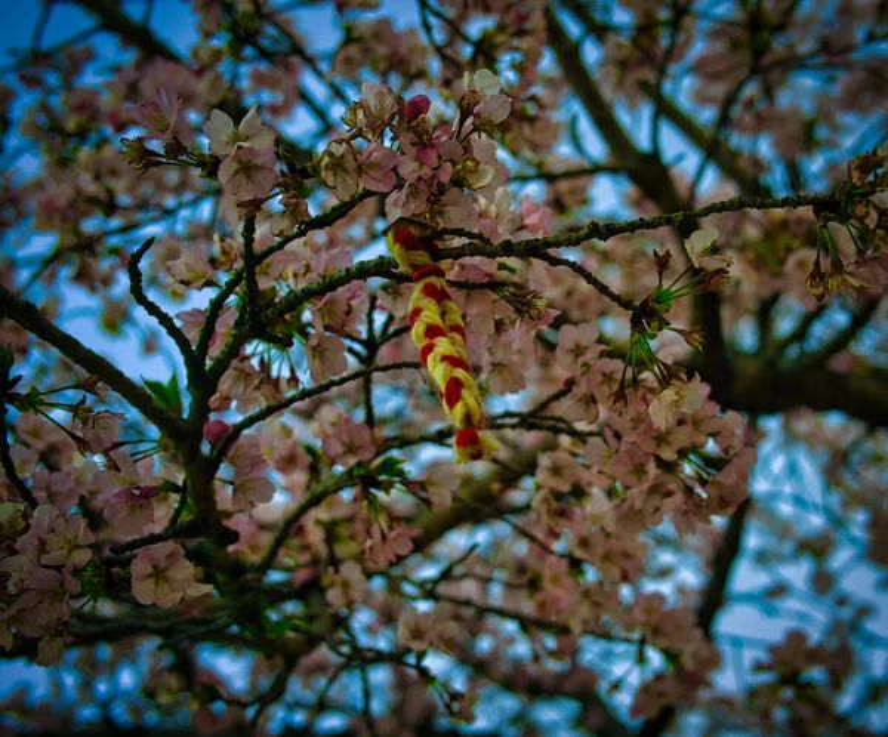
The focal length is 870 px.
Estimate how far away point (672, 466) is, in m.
0.425
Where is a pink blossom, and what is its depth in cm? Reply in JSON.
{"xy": [163, 576], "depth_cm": 40.6}
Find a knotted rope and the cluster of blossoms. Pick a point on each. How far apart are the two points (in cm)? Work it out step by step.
Knotted rope: pixel (443, 342), depth ≈ 31.5 cm
Cluster of blossoms: pixel (421, 151), depth ≈ 33.7 cm
Offset in the image plane ≈ 7.6 cm
Depth offset = 33.7 - 31.5 = 2.2 cm
Total distance = √(offset in the image plane² + depth offset²) = √(7.6² + 2.2²) = 7.9 cm
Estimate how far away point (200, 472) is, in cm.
41.2
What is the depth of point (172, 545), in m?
0.399
